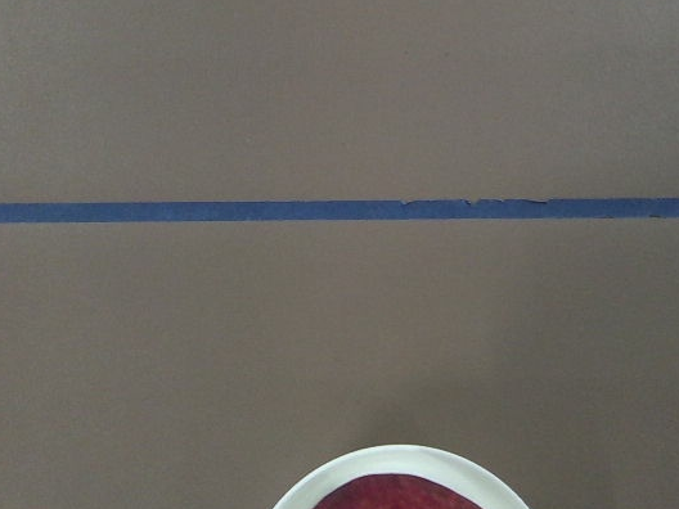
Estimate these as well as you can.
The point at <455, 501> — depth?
20.6 cm.
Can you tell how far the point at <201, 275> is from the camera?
29.0 cm.
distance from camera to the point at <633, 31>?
30.4 cm.
